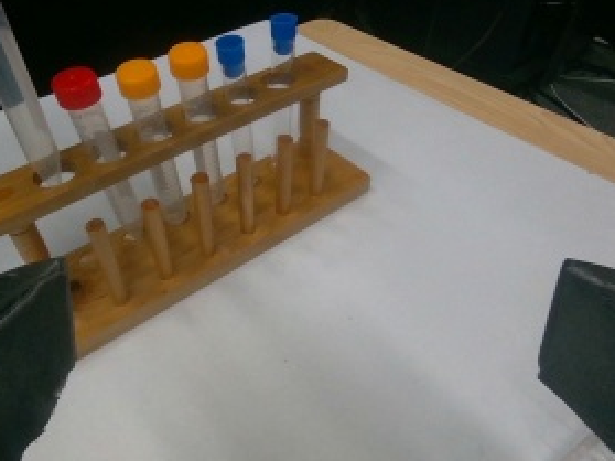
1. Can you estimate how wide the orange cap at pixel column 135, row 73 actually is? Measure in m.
0.019 meters
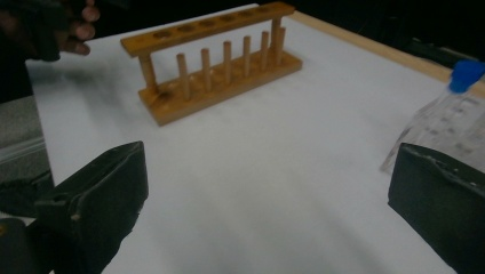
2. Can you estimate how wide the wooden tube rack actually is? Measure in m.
0.104 meters
